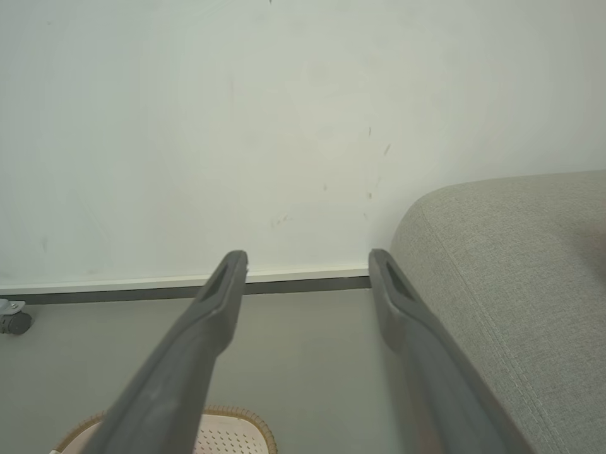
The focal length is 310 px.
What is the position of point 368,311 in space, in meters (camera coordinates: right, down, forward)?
(0.145, 0.189, 0.663)

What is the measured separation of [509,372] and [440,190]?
0.285 metres

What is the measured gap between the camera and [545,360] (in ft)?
0.676

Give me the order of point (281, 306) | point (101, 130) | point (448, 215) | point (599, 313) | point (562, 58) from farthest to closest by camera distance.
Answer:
point (281, 306)
point (101, 130)
point (562, 58)
point (448, 215)
point (599, 313)

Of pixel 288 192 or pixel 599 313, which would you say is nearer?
pixel 599 313

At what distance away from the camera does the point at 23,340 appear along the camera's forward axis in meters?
0.720

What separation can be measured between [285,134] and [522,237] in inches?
15.87

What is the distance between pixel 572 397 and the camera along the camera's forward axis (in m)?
0.181

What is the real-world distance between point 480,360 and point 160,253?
0.671 m

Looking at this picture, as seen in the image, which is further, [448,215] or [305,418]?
[305,418]

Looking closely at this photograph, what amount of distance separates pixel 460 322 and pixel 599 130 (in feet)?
1.650

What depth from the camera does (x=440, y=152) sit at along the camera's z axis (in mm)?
549

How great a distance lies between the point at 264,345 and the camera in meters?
0.632

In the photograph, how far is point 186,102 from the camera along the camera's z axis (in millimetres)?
543

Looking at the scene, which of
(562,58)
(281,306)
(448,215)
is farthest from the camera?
(281,306)

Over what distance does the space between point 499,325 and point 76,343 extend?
0.849m

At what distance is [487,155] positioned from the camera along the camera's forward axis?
545 mm

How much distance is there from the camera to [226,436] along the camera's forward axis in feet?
1.330

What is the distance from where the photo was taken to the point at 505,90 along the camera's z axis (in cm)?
49.0

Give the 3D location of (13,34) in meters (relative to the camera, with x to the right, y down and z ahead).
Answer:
(-0.470, -0.312, 0.507)

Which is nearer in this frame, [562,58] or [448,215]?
[448,215]

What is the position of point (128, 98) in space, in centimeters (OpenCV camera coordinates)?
(-29.8, -22.0, 54.6)

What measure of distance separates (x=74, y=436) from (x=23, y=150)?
0.538m
